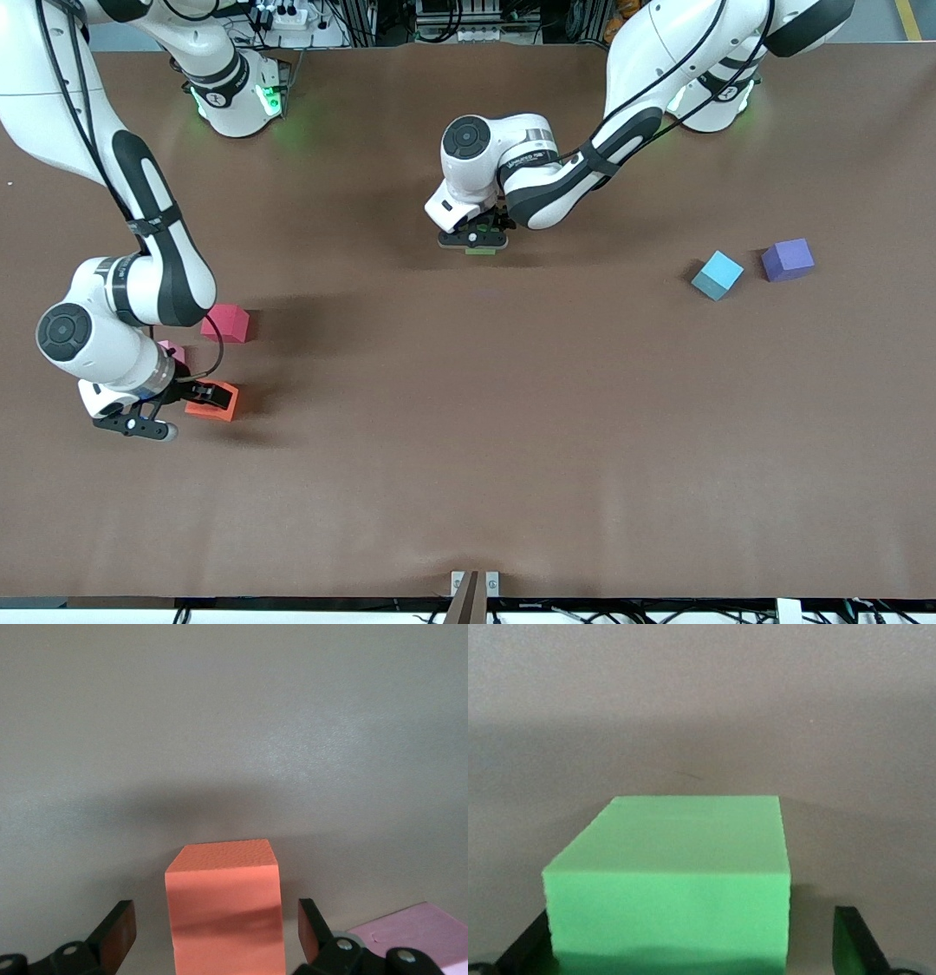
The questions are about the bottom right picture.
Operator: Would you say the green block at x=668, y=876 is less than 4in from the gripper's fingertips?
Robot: yes
